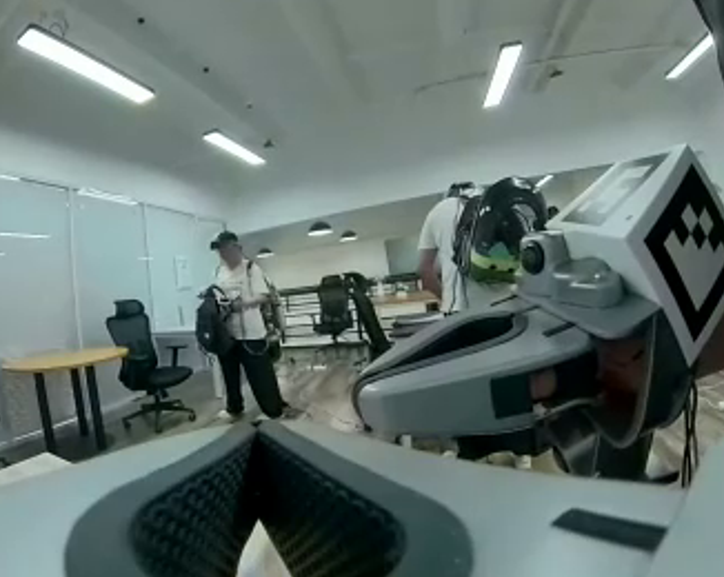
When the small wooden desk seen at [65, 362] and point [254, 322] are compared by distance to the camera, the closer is the small wooden desk seen at [65, 362].
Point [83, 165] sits two hundred forty-seven centimetres from the camera.
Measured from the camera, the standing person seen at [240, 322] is two hundred fifty-eight centimetres away.
